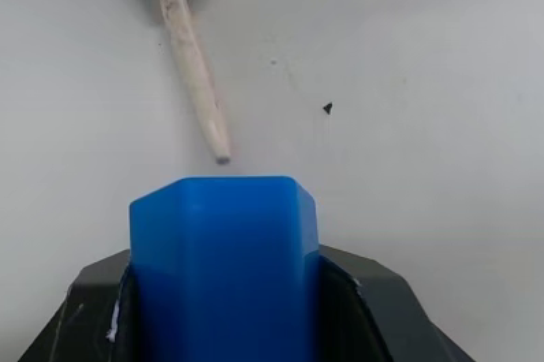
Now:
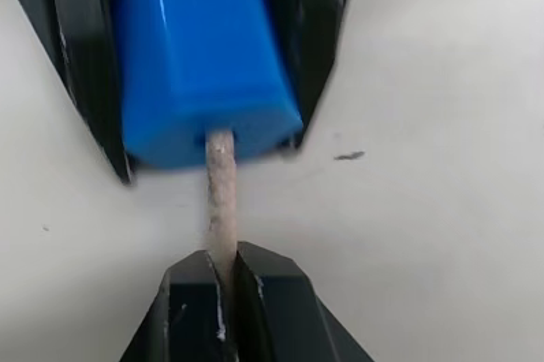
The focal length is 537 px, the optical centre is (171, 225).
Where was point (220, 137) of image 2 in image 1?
moved
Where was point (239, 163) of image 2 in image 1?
moved
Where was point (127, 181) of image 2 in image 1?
moved
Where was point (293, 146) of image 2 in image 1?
moved
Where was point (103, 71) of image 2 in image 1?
moved
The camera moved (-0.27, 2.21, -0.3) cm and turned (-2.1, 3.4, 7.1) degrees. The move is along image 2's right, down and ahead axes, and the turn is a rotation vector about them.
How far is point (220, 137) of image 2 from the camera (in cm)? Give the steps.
Same point in image 1: it moved, so can't triangulate
Estimated depth ≈ 9.3 cm
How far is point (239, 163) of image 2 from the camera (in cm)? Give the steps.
Same point in image 1: it moved, so can't triangulate
Estimated depth ≈ 10.6 cm
